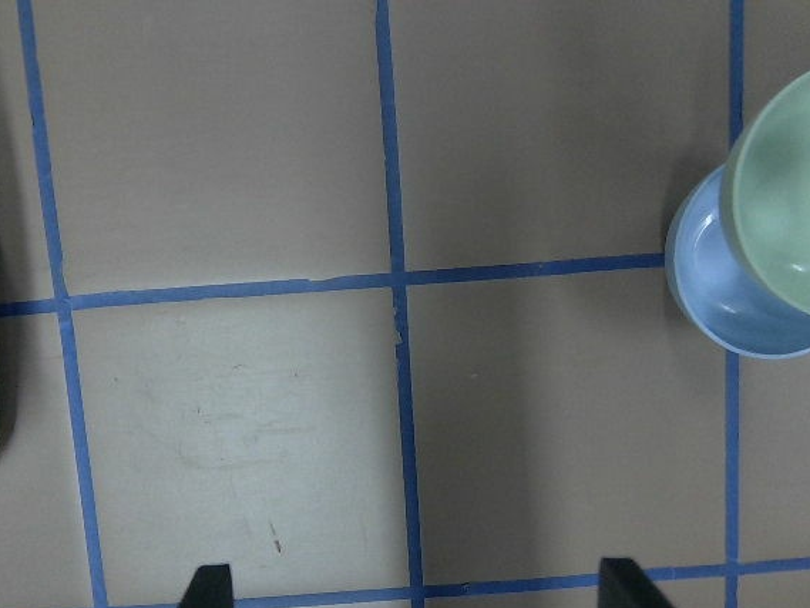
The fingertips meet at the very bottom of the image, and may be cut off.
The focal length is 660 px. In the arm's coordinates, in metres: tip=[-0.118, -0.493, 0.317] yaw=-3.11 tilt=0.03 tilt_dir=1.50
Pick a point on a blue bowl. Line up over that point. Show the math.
Blue bowl: at (716, 292)
Going straight down, the gripper lands at: (379, 364)
Offset right in the picture ≈ 0.230 m
Offset up in the picture ≈ 0.051 m
Picture right, in the arm's axes = (cos(yaw), sin(yaw)) = (cos(-3.11), sin(-3.11)) = (-1.000, -0.032)
Picture up, in the arm's axes = (-sin(yaw), cos(yaw)) = (0.032, -1.000)
Move = offset right × picture right + offset up × picture up = 0.230 × (-1.000, -0.032) + 0.051 × (0.032, -1.000) = (-0.228, -0.058) m
New position = tip + move = (-0.118, -0.493) + (-0.228, -0.058) = (-0.346, -0.551) m
Length of the move = √((-0.228)² + (-0.058)²) = 0.235 m
Lined up before the move (within 0.02 m)? 0.235 ≥ 0.02, so no
